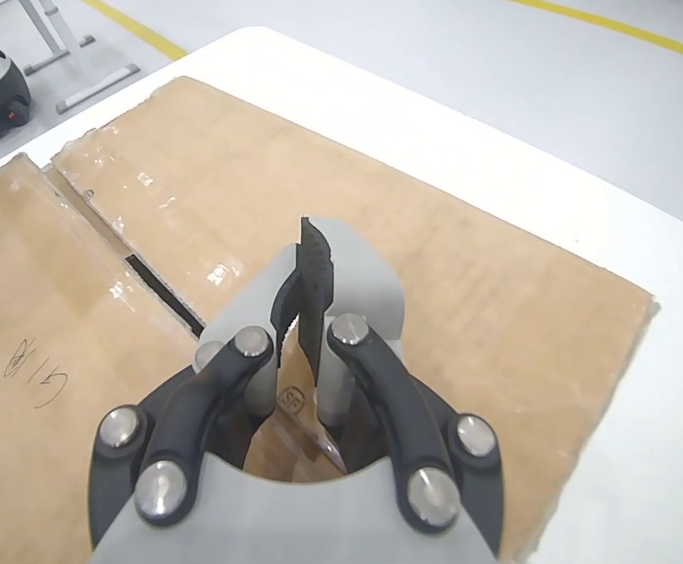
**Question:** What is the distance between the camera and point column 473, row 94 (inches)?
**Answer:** 55.2 inches.

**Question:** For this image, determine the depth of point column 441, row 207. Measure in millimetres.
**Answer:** 166 millimetres.

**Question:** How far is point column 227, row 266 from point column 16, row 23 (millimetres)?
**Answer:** 3715 millimetres.

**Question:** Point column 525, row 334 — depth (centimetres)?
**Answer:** 13.3 centimetres.

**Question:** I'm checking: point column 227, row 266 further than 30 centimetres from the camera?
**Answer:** No.

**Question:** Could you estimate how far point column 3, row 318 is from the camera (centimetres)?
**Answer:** 15.0 centimetres.

